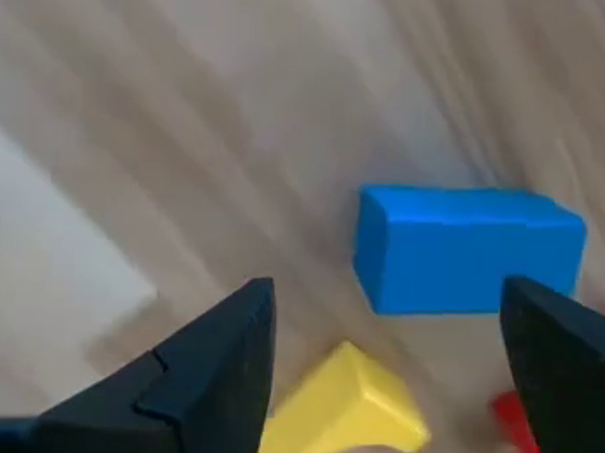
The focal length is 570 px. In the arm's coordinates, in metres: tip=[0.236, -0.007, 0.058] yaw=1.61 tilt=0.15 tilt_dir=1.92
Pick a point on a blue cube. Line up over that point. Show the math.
Blue cube: at (445, 238)
Going straight down, the gripper lands at: (340, 186)
Offset right in the picture ~ 0.024 m
Offset up in the picture ~ -0.006 m
Picture right, in the arm's axes = (cos(yaw), sin(yaw)) = (cos(1.61), sin(1.61)) = (-0.039, 0.999)
Picture up, in the arm's axes = (-sin(yaw), cos(yaw)) = (-0.999, -0.039)
Move = offset right * picture right + offset up * picture up = 0.024 * (-0.039, 0.999) + (-0.006) * (-0.999, -0.039) = (0.005, 0.024) m
New position = tip + move = (0.236, -0.007) + (0.005, 0.024) = (0.241, 0.017) m
Distance to move = sqrt(0.005**2 + 0.024**2) = 0.025 m
Already lined up (within 0.02 m)? 0.025 >= 0.02, so no
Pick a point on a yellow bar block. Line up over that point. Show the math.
Yellow bar block: at (348, 411)
Going straight down, the gripper lands at: (340, 186)
Offset right in the picture ~ -0.002 m
Offset up in the picture ~ -0.064 m
Picture right, in the arm's axes = (cos(yaw), sin(yaw)) = (cos(1.61), sin(1.61)) = (-0.039, 0.999)
Picture up, in the arm's axes = (-sin(yaw), cos(yaw)) = (-0.999, -0.039)
Move = offset right * picture right + offset up * picture up = -0.002 * (-0.039, 0.999) + (-0.064) * (-0.999, -0.039) = (0.064, 0.000) m
New position = tip + move = (0.236, -0.007) + (0.064, 0.000) = (0.300, -0.007) m
Distance to move = sqrt(0.064**2 + 0.000**2) = 0.064 m
Already lined up (within 0.02 m)? 0.064 >= 0.02, so no
